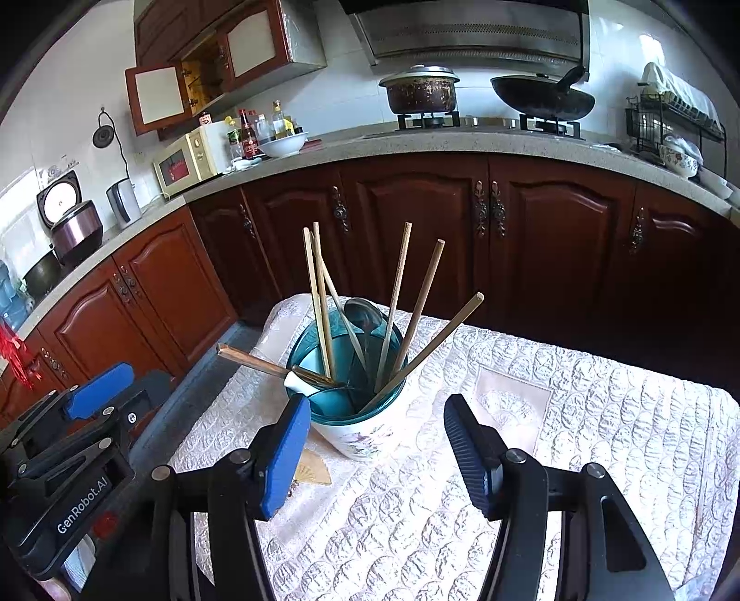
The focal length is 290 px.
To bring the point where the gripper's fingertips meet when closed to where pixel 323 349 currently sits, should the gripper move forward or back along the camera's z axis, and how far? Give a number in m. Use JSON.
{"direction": "forward", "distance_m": 0.174}

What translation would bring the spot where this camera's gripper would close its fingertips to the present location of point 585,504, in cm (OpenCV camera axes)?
(5.9, 1.3, -7.7)

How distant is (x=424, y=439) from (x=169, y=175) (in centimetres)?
171.9

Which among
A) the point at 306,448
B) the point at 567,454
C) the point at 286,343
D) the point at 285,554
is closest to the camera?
the point at 285,554

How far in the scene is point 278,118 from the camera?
937 millimetres

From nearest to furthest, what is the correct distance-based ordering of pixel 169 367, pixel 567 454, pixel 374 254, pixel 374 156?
pixel 567 454 < pixel 374 156 < pixel 374 254 < pixel 169 367

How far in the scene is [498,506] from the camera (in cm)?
6.4

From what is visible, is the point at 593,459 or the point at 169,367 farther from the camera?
the point at 169,367

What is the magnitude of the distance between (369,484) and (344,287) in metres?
0.782

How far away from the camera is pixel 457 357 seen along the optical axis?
356 millimetres

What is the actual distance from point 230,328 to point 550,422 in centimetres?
146.9

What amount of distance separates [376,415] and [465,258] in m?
0.632

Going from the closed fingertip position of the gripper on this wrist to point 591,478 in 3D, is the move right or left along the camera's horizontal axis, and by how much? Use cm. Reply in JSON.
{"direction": "right", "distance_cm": 6.6}

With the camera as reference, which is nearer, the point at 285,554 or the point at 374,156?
the point at 285,554

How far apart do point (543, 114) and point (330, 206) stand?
2.339 ft

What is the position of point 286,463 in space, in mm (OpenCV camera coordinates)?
(-29, 45, 85)

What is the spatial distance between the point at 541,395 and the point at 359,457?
0.754 feet

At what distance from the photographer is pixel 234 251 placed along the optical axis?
1071 millimetres

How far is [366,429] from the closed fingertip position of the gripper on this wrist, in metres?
0.123

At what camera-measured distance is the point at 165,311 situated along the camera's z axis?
0.997m

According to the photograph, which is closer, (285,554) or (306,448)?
(285,554)

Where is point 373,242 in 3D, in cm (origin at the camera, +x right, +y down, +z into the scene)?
(0.2, -25.8, 82.5)

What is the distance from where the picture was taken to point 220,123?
0.960m

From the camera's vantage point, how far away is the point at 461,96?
0.816 metres

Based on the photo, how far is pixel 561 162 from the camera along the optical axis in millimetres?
462

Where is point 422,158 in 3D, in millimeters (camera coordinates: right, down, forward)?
(120, -416, 601)

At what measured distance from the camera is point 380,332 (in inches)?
11.50
